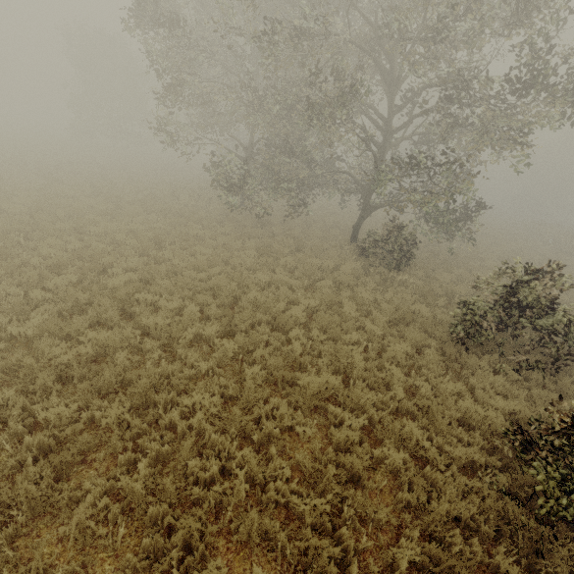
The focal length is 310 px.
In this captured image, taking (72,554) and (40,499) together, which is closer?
(72,554)

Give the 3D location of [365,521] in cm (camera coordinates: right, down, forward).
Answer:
(120, 357, 474)

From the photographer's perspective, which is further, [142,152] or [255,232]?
[142,152]

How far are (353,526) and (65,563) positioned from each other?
3.58 metres

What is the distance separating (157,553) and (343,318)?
23.9ft

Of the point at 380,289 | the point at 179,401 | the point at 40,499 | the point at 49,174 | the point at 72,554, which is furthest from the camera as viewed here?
the point at 49,174

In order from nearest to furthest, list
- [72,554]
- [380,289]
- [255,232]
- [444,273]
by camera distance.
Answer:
1. [72,554]
2. [380,289]
3. [444,273]
4. [255,232]

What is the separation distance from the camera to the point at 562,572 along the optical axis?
427cm

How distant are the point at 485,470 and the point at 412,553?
2097 millimetres

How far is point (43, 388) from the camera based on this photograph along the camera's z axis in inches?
224

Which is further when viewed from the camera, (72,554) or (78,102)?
(78,102)

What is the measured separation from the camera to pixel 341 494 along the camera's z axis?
185 inches

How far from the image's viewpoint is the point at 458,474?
541cm

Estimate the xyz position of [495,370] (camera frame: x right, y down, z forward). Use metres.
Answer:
(6.00, 2.40, 8.94)

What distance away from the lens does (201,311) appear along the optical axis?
9474 millimetres

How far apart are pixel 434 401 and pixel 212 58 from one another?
740 inches

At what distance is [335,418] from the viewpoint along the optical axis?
6.33m

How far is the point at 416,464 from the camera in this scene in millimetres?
5710

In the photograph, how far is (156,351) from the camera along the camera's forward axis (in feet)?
23.9

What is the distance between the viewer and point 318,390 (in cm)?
637

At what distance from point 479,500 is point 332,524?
2370 millimetres
